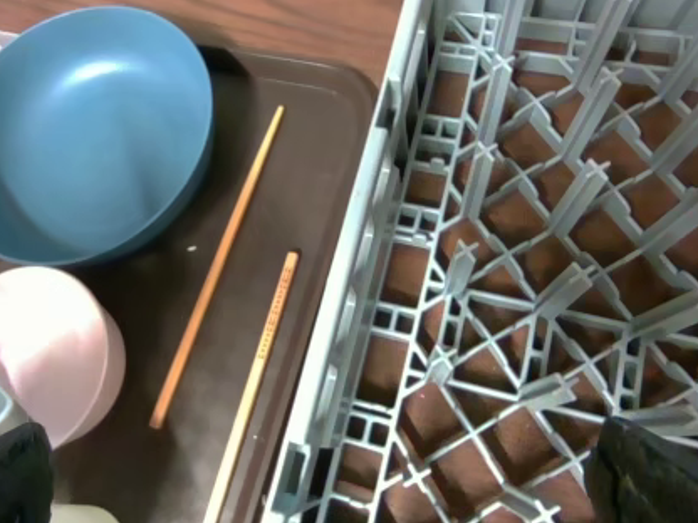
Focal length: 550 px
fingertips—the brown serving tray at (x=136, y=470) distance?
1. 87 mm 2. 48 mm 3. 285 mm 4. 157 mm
3. 285 mm
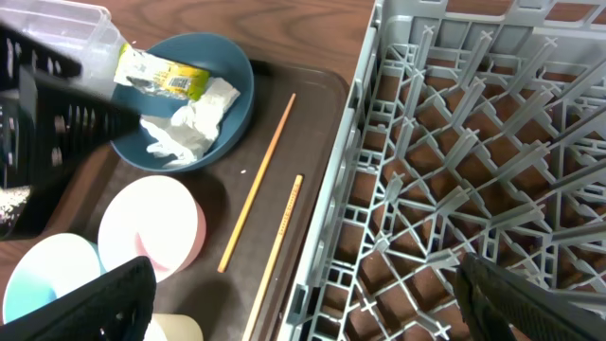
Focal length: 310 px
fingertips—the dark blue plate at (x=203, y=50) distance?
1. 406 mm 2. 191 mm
1. 406 mm
